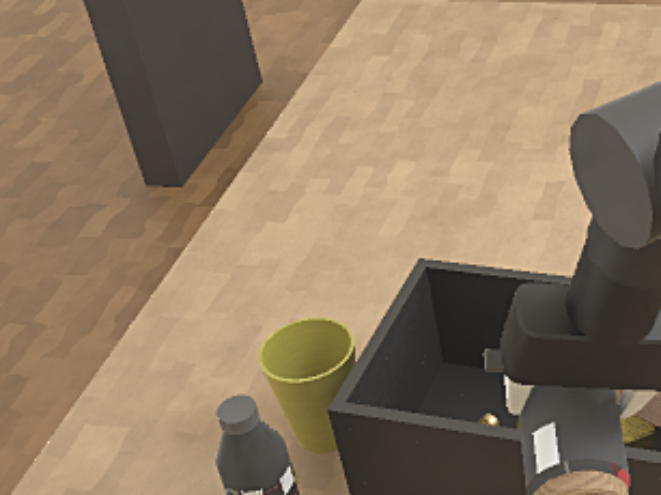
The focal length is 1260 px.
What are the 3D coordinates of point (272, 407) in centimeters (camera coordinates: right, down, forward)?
(-5.3, 15.1, 121.3)

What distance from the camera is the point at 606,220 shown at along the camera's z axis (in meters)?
0.61

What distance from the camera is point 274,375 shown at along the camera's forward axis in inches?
43.14

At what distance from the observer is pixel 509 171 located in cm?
145.9

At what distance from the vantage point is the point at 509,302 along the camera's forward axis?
44.38 inches

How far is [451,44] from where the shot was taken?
1735 millimetres

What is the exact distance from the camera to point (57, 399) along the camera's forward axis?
8.789 feet

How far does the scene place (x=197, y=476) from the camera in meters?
1.16

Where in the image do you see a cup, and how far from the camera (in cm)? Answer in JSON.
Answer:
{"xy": [304, 360], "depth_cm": 116.7}

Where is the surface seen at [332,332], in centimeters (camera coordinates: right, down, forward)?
(0.3, 7.6, 114.6)

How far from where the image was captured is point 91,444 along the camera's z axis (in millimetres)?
1222
